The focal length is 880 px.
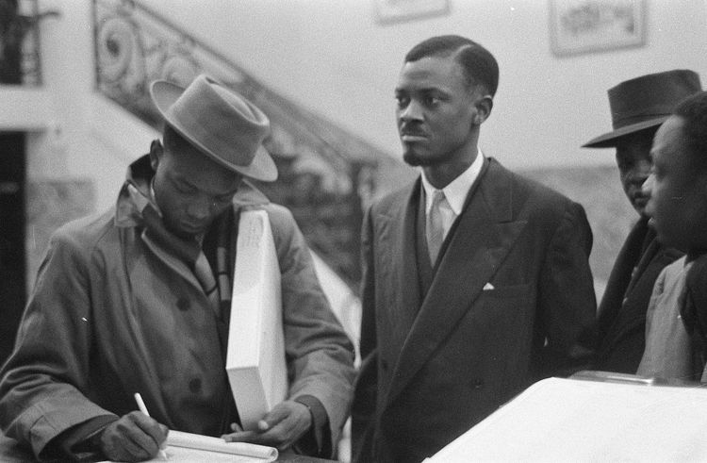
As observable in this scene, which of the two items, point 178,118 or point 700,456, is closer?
point 700,456

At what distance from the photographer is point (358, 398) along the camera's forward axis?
1910mm

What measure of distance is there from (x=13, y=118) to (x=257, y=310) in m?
2.82

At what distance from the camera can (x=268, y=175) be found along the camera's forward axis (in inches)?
71.6

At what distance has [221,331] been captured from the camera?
65.1 inches

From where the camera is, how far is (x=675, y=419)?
842 millimetres

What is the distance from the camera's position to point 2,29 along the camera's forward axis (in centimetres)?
385

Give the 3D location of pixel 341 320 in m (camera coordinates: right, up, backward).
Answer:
(-0.06, -0.46, -4.52)

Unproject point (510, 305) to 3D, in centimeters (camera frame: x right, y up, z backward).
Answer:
(30, -14, -167)

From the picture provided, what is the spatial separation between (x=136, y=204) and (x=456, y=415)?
2.42ft

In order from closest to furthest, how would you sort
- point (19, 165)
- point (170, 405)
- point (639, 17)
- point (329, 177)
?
point (170, 405)
point (639, 17)
point (19, 165)
point (329, 177)

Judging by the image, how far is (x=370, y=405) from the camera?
1.91 m

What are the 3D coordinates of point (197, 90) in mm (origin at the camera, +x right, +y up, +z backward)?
(-312, 283, -1756)

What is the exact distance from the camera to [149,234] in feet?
5.44

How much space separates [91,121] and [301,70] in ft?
4.46

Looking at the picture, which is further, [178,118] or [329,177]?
[329,177]

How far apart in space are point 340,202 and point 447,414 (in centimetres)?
381

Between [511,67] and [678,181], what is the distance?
2616mm

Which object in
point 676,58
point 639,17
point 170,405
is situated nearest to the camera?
point 170,405

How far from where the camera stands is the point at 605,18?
11.3 ft

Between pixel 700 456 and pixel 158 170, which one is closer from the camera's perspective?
pixel 700 456

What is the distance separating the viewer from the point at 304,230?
17.9 ft

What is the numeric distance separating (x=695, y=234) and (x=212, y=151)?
2.89 feet
